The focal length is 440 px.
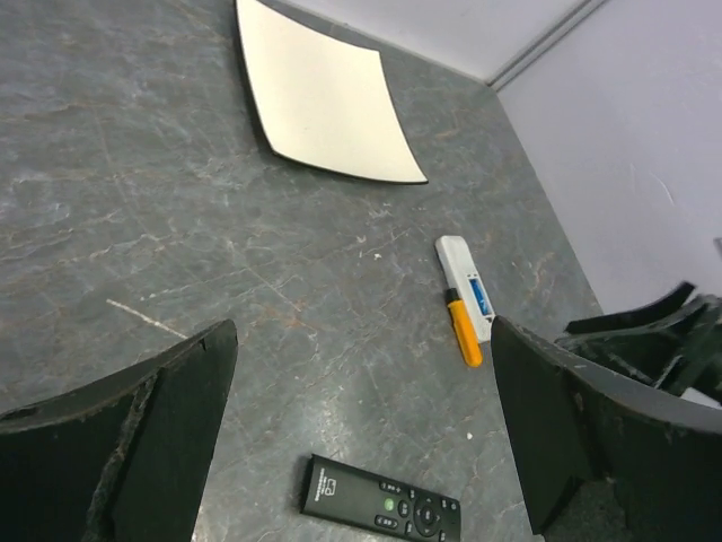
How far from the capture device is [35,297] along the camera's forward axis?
25.9cm

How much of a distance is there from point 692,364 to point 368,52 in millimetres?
502

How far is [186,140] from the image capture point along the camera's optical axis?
0.372 meters

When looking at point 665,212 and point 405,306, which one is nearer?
point 405,306

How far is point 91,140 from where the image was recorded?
0.320 metres

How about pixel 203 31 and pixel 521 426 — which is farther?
pixel 203 31

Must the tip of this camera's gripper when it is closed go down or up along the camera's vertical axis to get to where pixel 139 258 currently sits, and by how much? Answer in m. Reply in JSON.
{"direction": "up", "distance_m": 0.029}

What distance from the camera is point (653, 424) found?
6.5 cm

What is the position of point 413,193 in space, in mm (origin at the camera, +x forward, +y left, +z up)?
(552, -57, 98)

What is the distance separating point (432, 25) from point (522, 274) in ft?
1.410

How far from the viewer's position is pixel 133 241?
310 mm

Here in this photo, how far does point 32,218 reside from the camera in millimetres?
275

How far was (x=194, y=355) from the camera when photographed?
0.379ft

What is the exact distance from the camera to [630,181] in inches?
29.73

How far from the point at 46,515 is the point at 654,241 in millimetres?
858

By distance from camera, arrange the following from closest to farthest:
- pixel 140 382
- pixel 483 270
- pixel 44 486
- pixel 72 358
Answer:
pixel 44 486
pixel 140 382
pixel 72 358
pixel 483 270

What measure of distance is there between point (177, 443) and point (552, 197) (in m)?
0.867

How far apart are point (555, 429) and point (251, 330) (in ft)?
0.898

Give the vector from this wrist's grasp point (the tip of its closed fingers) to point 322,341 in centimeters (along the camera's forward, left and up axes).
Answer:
(22.6, 3.7, -3.9)

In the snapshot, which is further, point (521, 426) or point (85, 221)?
point (85, 221)

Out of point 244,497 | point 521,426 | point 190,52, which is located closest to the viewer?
point 521,426

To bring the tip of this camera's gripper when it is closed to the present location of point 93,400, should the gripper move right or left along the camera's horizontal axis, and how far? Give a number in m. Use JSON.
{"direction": "left", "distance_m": 0.049}

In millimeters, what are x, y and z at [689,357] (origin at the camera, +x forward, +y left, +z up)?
(335, -246, -65)

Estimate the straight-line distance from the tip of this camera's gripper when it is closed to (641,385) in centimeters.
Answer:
8.3

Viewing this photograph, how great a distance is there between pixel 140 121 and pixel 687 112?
779mm

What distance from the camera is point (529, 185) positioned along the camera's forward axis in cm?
80.2

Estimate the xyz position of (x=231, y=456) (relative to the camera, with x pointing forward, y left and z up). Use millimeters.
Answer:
(292, 90, -122)
